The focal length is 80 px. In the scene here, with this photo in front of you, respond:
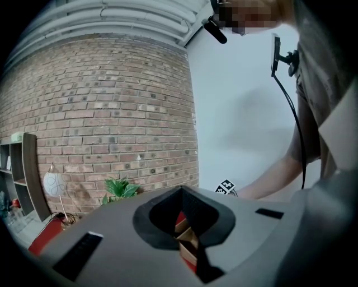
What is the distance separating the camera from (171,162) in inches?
26.46

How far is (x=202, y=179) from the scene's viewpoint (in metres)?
0.771

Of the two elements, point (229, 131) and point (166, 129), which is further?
point (166, 129)

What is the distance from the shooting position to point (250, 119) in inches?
16.24

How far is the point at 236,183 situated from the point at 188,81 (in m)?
1.057

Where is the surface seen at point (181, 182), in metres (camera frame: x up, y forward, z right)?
(-0.336, 0.706, 0.023)

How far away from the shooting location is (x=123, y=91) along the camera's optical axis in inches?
19.59

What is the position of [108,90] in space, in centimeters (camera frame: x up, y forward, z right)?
(38.9, 44.0, -51.0)

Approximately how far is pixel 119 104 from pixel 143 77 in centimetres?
30.9

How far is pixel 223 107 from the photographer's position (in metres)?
0.575

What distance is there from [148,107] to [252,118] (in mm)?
714

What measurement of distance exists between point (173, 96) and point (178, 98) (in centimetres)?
4.8

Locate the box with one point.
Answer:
[187, 241]

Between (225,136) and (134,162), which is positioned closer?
(134,162)

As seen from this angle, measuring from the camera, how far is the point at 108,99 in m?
0.445

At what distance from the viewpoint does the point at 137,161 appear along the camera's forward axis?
54.0 cm

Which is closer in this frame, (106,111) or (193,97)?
(106,111)

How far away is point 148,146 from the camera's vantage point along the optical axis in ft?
1.919
